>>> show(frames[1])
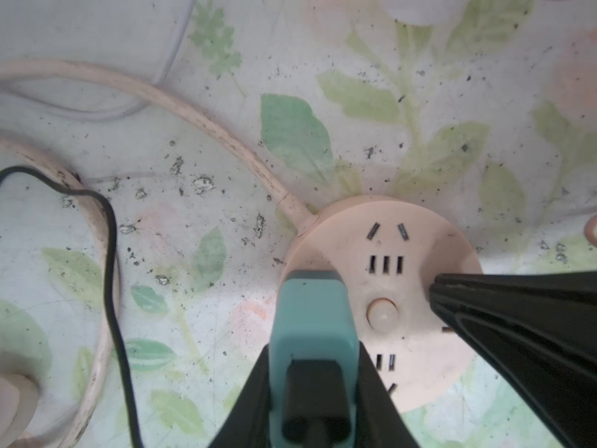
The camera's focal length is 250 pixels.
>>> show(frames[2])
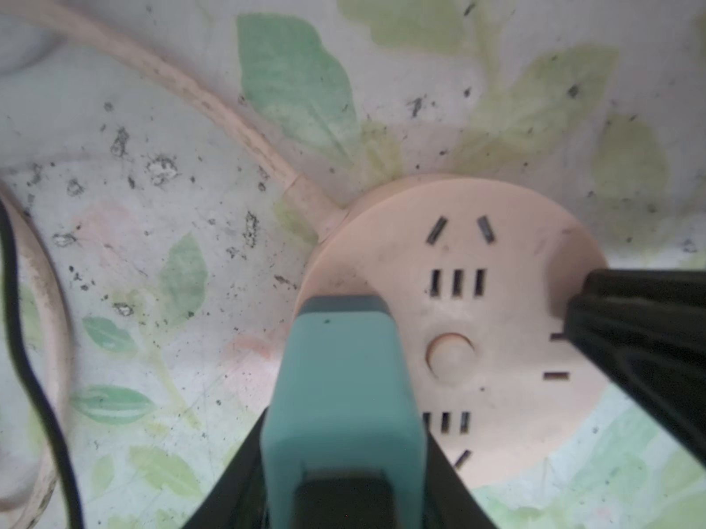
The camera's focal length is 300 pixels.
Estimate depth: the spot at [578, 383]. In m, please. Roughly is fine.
0.10
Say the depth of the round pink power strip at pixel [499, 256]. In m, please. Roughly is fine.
0.09
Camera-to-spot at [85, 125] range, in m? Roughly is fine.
0.10
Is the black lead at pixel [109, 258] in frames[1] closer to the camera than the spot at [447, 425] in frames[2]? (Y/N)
N.
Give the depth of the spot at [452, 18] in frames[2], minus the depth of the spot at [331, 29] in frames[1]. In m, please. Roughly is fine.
-0.03
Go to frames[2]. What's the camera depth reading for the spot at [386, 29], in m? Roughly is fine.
0.09
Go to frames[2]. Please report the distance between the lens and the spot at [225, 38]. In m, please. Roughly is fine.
0.09
